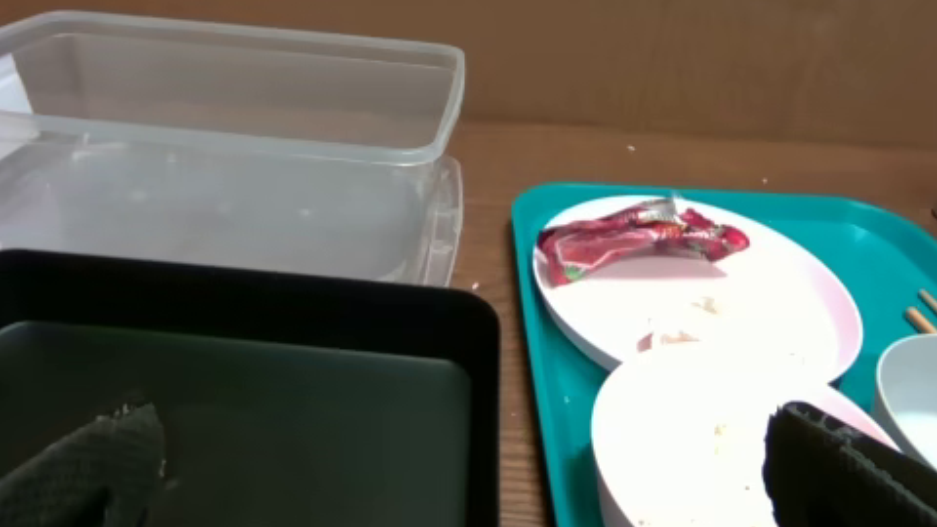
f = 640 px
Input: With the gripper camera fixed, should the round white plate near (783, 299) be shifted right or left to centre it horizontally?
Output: Left
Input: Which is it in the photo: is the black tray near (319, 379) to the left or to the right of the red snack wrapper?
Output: Left
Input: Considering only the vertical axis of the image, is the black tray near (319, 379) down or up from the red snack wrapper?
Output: Down
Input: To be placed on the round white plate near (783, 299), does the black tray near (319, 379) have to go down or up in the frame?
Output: Up
